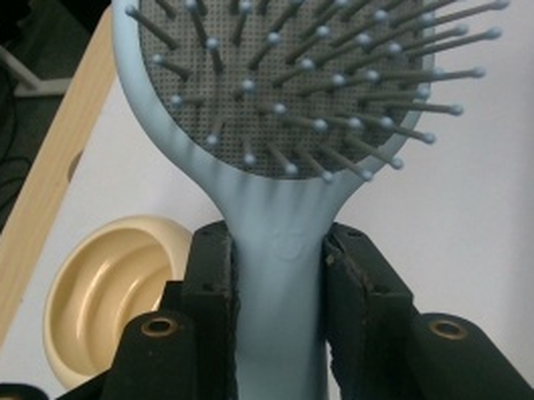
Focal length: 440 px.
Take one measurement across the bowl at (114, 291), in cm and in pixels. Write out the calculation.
Actual size ≈ 9.4 cm
Edge pixels: (47, 361), (164, 218)
Apparent size = sqrt((164 - 47)^2 + (361 - 218)^2) = 185 px
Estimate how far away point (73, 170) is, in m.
0.47
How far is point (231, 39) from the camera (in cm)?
8.4
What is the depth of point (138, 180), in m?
0.39
